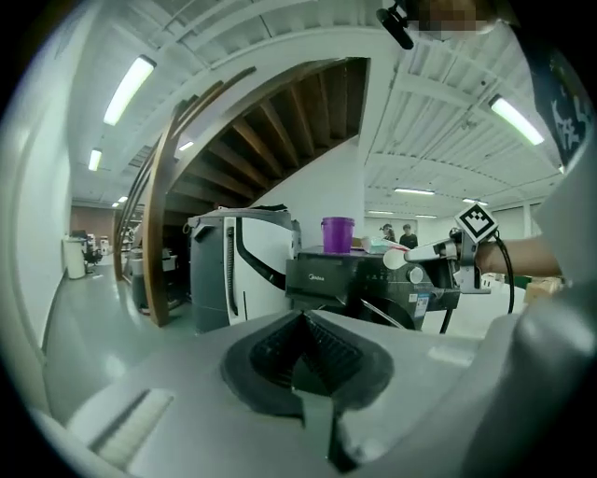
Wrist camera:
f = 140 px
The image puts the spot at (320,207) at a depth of 1.95m.
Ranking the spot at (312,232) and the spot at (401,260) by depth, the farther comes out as the spot at (312,232).
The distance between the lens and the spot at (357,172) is 1.85m.
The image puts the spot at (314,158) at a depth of 1.86m.
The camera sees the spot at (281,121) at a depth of 1.19m.
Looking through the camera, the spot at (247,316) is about 0.74m away.
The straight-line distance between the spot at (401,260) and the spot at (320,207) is 1.75m.
